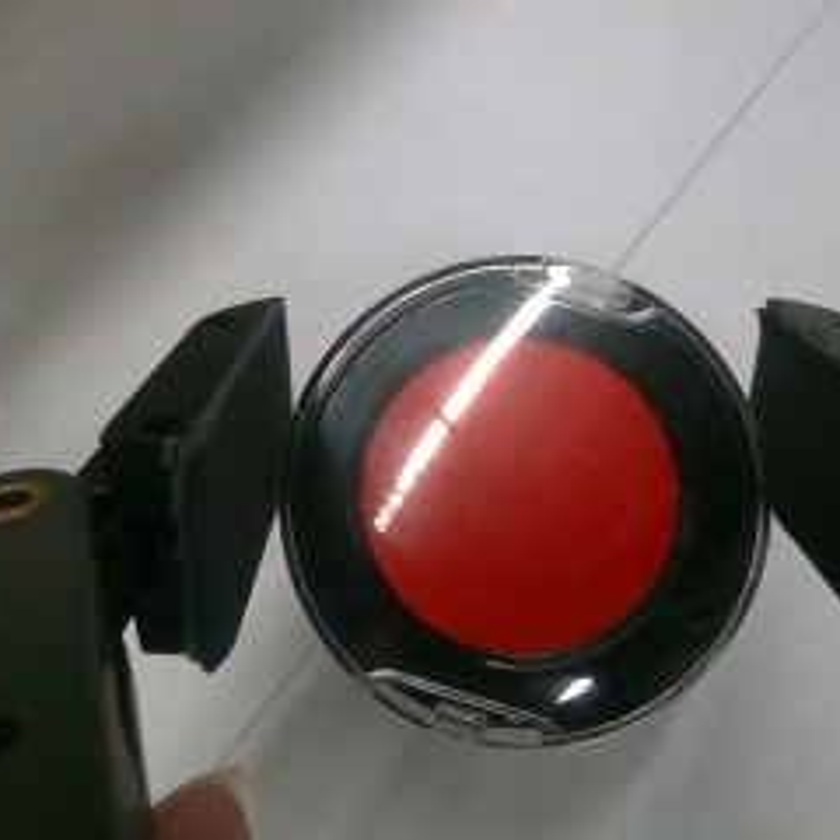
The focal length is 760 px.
Need depth of the round red-centred disc from the camera.
A. 0.09 meters B. 0.06 meters

A

I'd like to know the width of the round red-centred disc.
A. 0.04 meters B. 0.02 meters C. 0.01 meters

A

